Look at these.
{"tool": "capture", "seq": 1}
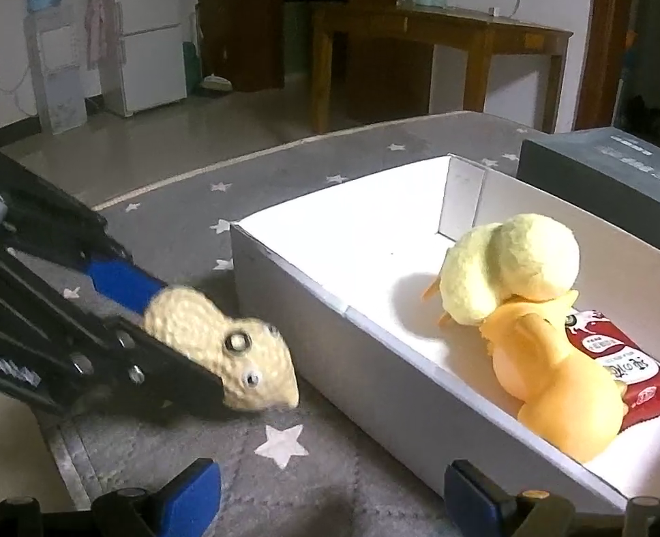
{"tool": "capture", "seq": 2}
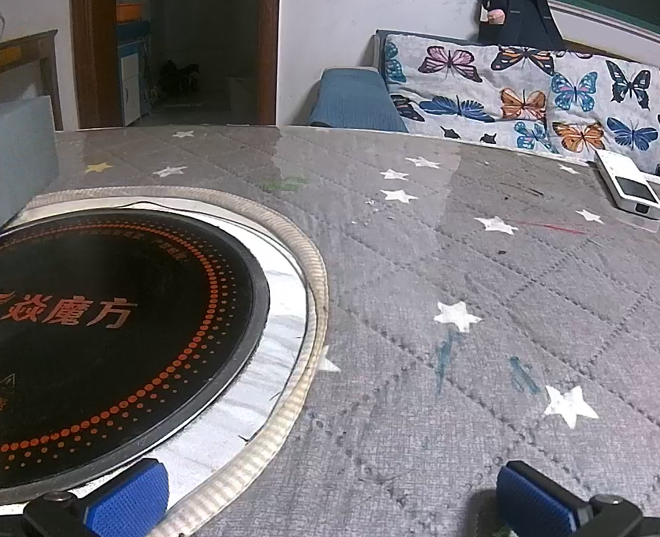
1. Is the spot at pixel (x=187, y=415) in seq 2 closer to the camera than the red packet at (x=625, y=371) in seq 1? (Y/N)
Y.
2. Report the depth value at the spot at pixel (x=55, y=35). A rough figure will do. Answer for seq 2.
1.78m.
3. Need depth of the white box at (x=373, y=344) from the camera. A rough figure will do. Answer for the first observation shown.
0.20m.
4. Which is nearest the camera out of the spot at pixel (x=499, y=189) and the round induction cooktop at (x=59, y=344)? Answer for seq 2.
The round induction cooktop at (x=59, y=344).
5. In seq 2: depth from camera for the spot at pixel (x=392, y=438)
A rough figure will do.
0.16m.
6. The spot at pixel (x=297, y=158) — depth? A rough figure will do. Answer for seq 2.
0.41m.
